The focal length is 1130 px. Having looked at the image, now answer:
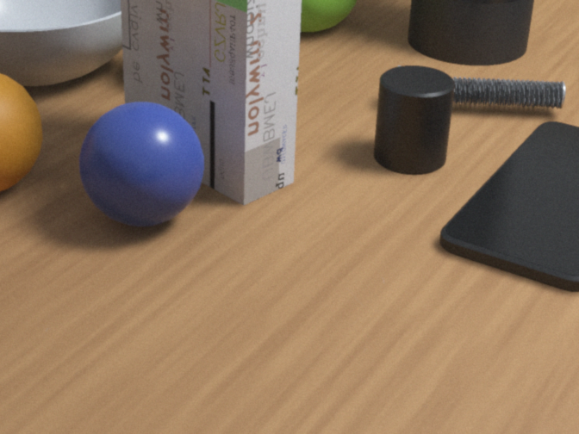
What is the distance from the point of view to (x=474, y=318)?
0.470 meters

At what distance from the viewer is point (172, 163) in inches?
19.37

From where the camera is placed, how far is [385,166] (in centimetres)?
57.8

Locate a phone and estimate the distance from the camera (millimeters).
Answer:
(551, 207), 535 millimeters

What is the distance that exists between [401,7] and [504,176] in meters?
0.259

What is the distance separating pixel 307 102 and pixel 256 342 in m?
0.230

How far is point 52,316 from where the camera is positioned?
18.08 inches

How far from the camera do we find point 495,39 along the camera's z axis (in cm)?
69.3

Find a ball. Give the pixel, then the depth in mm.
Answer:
[141, 164], 487 mm

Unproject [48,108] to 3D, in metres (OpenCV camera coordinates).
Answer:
(-0.134, -0.060, 0.627)

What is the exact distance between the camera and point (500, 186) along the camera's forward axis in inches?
21.69

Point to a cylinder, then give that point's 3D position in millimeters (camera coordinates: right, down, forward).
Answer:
(414, 119), at (61, -48, 558)

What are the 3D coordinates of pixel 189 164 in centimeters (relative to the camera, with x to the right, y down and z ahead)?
(-4.4, -2.3, 49.8)

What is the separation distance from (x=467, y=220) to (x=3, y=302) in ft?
0.693

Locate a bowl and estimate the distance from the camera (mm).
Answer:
[25,46], 600 mm

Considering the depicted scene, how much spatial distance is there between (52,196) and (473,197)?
20.2 centimetres

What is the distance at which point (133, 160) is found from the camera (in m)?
0.487

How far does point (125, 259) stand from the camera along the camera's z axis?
498 mm

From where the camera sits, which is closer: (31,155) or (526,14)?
(31,155)

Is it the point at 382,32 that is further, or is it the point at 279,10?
the point at 382,32

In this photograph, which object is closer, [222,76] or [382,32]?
[222,76]
